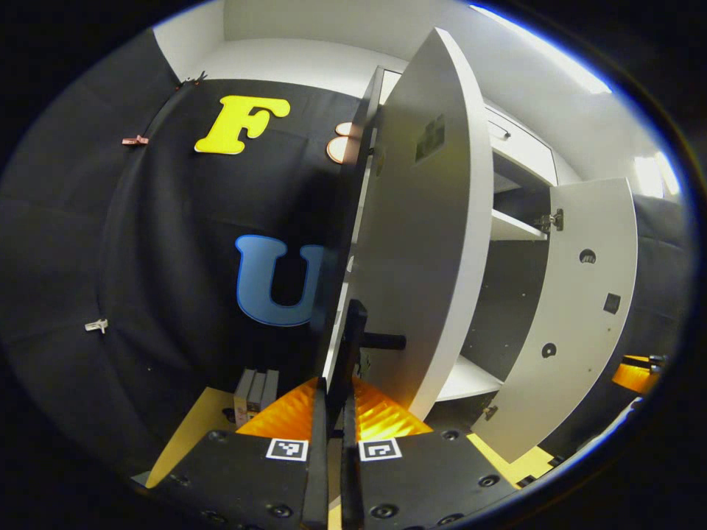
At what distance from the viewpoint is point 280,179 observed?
0.547m

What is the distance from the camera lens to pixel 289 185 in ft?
1.818

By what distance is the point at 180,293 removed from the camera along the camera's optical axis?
1.651 ft

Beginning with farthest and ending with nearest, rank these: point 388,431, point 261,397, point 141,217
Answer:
point 141,217
point 261,397
point 388,431

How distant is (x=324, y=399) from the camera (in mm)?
104

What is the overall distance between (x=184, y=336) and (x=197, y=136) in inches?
26.06

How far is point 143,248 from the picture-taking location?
0.461 m

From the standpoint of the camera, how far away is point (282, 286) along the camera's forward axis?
561 mm

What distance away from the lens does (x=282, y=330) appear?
565mm

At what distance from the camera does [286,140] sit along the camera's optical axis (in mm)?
541

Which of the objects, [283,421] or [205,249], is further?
[205,249]

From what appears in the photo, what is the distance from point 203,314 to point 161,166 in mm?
504

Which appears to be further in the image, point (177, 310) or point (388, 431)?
point (177, 310)

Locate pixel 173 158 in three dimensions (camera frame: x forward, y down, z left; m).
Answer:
(0.458, -0.352, 0.502)

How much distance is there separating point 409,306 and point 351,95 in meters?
0.779

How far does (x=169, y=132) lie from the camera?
1.425ft

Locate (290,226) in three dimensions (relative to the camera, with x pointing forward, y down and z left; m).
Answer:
(0.560, -0.109, 0.155)

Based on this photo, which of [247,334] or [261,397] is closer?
[261,397]

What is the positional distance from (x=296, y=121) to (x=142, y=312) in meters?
0.782

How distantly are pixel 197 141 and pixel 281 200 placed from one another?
349 mm

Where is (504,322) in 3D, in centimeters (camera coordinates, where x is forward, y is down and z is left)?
(39.4, 12.8, -30.9)

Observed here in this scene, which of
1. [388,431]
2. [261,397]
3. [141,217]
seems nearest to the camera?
[388,431]

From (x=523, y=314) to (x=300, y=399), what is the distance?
1.415 ft
